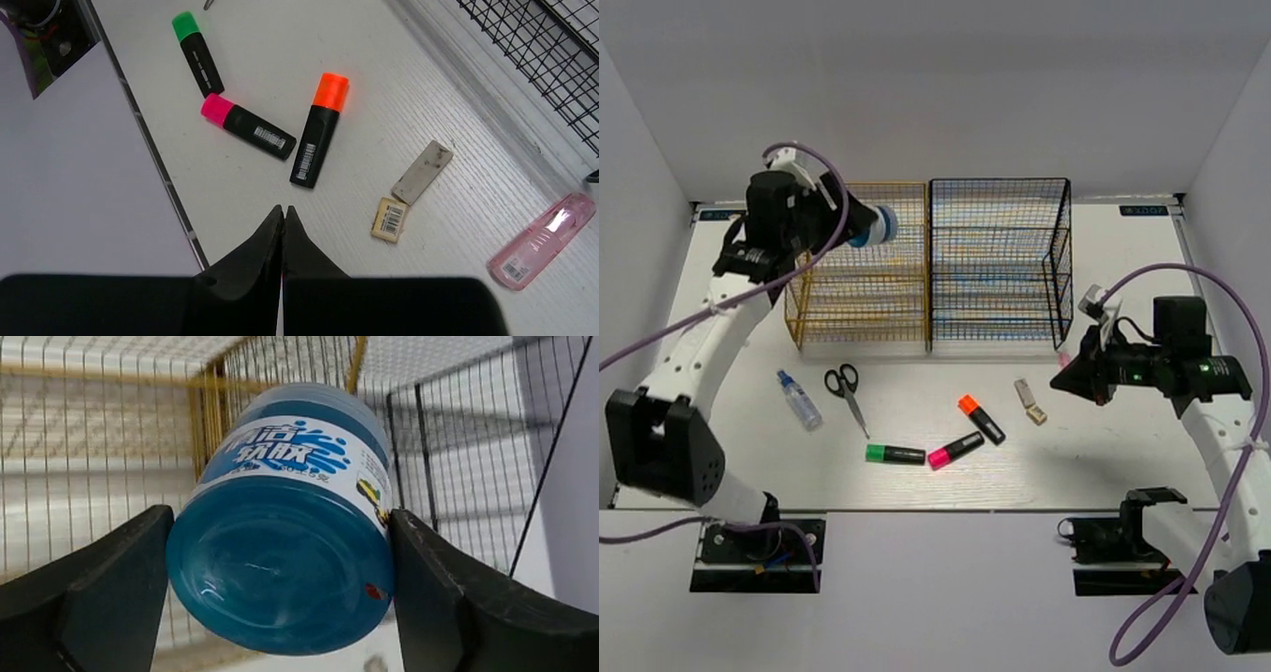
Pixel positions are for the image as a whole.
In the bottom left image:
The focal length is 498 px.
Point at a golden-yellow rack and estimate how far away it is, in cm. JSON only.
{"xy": [54, 371], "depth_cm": 37.4}
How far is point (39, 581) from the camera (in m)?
0.089
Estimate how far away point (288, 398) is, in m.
0.166
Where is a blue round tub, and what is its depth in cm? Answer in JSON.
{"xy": [282, 534], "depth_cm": 12.6}
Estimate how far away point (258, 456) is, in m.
0.134
